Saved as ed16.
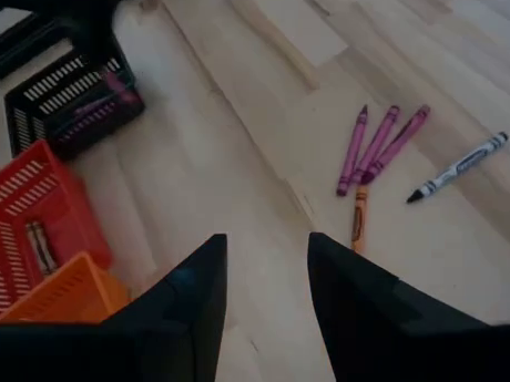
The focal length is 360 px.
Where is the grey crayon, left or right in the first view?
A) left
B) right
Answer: B
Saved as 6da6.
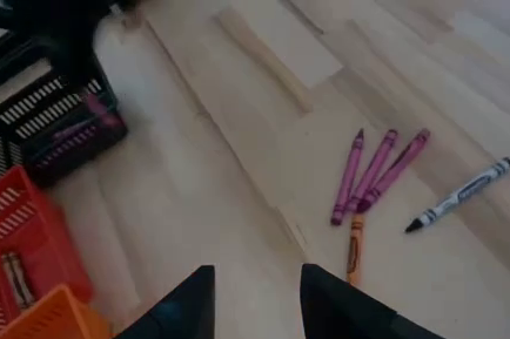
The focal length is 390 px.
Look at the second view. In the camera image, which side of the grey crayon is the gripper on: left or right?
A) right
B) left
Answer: B
